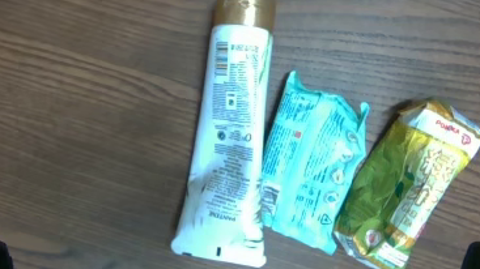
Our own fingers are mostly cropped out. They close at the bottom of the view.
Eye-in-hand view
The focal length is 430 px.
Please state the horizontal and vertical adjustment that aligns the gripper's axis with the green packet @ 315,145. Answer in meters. 0.070 meters right / 0.100 meters down.
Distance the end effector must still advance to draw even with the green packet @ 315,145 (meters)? 0.227 meters.
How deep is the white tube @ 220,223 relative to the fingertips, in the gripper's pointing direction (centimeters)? 18.9 centimeters.
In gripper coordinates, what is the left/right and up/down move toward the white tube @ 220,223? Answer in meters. 0.007 meters left / 0.149 meters down.
